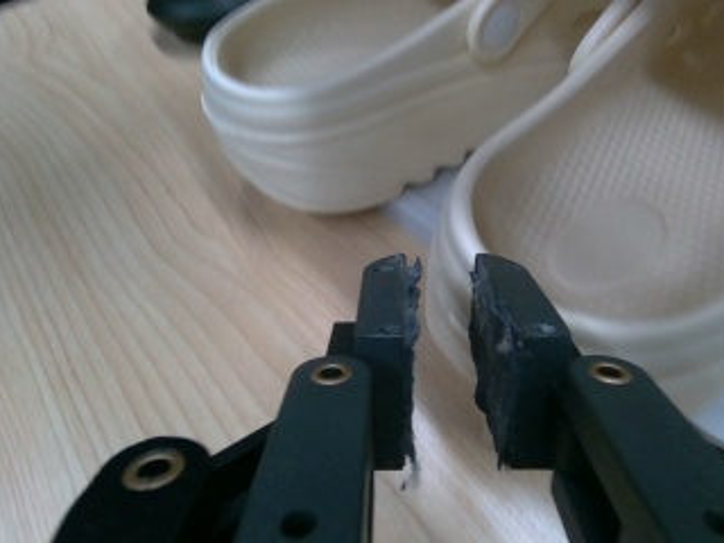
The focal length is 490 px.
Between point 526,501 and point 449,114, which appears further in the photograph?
point 449,114

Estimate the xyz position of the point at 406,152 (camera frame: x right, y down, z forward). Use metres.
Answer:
(0.016, -0.043, 0.178)

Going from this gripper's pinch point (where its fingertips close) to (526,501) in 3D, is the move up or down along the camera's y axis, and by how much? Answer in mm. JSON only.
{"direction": "down", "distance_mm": 56}

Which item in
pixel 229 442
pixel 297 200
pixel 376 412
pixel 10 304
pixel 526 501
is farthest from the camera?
pixel 10 304

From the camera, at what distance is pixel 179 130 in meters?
0.261

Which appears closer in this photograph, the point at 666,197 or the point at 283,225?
the point at 666,197

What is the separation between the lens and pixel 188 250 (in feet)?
0.688

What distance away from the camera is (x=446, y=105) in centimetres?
17.3

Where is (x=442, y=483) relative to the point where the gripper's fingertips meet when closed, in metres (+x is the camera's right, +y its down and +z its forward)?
(0.006, 0.053, 0.029)

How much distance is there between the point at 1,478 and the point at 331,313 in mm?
115

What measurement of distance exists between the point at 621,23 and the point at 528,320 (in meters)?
0.117

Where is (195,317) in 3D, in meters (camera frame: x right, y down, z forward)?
(-0.062, 0.017, 0.188)

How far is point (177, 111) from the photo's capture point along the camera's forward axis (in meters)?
0.270

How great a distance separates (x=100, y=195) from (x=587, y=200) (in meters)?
0.212

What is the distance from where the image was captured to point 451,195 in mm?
119

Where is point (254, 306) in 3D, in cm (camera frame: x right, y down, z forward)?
(-4.0, 1.3, 18.8)

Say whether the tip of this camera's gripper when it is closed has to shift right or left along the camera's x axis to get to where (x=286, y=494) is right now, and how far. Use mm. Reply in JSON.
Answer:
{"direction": "left", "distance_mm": 26}

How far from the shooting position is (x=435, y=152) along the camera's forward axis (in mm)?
186

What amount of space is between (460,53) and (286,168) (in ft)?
0.231

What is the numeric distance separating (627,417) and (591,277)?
74mm

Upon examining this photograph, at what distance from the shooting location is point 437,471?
0.143 m

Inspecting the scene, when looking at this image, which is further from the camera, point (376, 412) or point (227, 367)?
point (227, 367)

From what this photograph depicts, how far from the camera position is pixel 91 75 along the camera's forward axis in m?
0.305

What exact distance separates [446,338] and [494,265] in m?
0.030

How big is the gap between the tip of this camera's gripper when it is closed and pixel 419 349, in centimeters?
5.8

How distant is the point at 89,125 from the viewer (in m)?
0.274

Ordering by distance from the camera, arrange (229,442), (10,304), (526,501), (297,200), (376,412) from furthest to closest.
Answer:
(10,304) → (297,200) → (229,442) → (526,501) → (376,412)
